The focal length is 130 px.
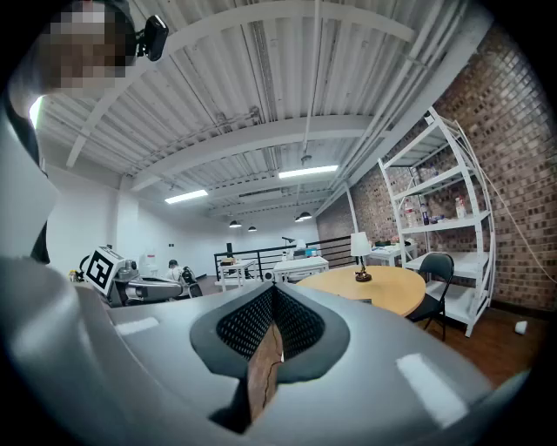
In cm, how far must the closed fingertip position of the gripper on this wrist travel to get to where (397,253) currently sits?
217.9

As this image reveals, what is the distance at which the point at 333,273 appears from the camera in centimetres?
130.0

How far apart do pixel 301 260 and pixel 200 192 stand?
103.64 inches

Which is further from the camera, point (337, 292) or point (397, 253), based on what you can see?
point (397, 253)

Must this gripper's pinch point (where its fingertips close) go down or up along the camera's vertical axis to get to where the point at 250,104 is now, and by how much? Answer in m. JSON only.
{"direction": "up", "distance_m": 1.708}

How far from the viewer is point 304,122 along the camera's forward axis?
1.812 meters

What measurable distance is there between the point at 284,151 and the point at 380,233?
9.466 feet

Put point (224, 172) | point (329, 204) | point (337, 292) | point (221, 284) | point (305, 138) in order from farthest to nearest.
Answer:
1. point (329, 204)
2. point (221, 284)
3. point (224, 172)
4. point (305, 138)
5. point (337, 292)

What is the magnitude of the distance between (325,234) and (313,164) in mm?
4126

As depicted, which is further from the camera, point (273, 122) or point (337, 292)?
point (273, 122)

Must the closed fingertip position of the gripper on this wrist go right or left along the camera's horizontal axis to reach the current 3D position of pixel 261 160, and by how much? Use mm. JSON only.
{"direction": "left", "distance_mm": 330}

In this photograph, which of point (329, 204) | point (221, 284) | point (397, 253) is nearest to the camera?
point (397, 253)

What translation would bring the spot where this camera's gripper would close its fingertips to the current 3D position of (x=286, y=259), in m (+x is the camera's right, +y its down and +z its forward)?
(0.222, 0.726, 2.420)

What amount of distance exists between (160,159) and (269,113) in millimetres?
2357

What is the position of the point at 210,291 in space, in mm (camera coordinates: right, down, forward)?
(-1967, 2157, 3440)

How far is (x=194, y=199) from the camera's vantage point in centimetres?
404.4

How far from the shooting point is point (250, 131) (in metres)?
1.890

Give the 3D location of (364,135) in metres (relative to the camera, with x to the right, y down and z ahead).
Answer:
(1.497, -1.424, 1.767)

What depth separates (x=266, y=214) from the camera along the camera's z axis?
579.7 centimetres

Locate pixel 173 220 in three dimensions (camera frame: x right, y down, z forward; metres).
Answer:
(-3.599, 0.047, 3.981)

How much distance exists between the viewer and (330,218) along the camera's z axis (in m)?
5.879

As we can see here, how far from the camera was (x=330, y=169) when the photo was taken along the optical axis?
2.506 meters

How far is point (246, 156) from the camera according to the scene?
2.701 metres

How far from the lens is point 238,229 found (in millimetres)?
5982

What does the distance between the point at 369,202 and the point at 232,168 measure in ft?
11.461

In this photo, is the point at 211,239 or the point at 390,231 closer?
the point at 390,231

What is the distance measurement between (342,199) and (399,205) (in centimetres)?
259.0
